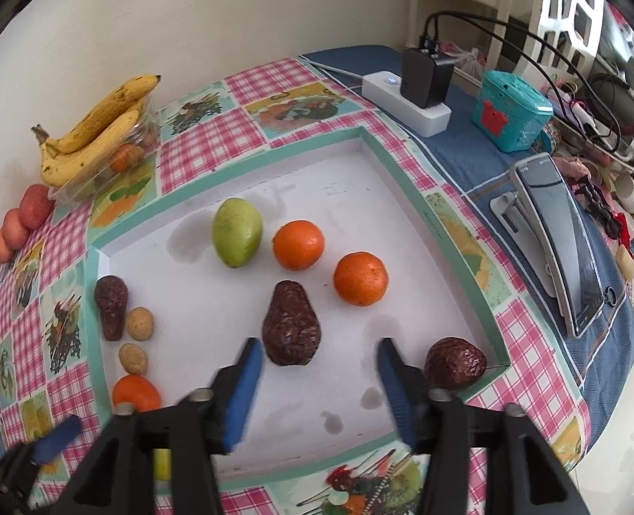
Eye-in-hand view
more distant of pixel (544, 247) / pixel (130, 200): pixel (130, 200)
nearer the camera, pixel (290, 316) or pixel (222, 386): pixel (222, 386)
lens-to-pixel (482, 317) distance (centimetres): 15
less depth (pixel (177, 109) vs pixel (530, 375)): pixel (530, 375)
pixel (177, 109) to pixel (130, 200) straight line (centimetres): 19
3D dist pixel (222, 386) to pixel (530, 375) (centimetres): 21
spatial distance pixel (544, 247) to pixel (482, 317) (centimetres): 9
